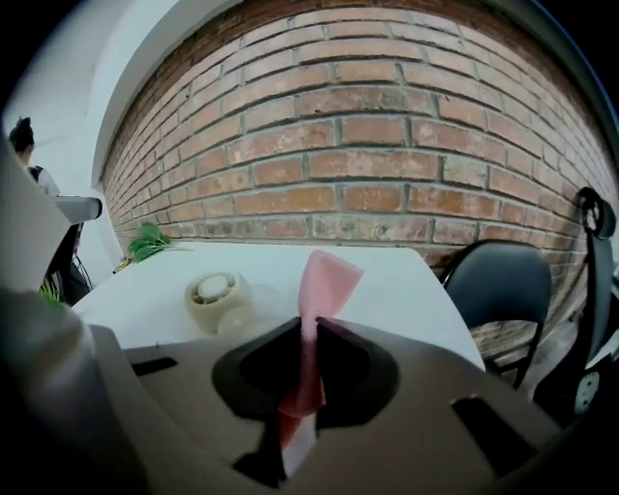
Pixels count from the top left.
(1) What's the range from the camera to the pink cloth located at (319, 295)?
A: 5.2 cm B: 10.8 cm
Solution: B: 10.8 cm
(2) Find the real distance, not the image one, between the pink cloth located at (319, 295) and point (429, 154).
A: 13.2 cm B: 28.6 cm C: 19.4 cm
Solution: B: 28.6 cm
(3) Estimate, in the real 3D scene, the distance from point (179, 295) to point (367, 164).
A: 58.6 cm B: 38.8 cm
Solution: B: 38.8 cm
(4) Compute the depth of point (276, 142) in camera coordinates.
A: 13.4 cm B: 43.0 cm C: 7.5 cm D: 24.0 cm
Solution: D: 24.0 cm
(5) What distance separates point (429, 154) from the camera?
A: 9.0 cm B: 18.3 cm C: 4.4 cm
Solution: B: 18.3 cm
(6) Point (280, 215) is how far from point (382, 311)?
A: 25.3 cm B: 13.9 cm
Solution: A: 25.3 cm
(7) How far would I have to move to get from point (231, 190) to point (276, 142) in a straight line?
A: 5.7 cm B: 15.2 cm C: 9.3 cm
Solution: B: 15.2 cm
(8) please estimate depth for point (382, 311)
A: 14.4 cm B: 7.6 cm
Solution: A: 14.4 cm
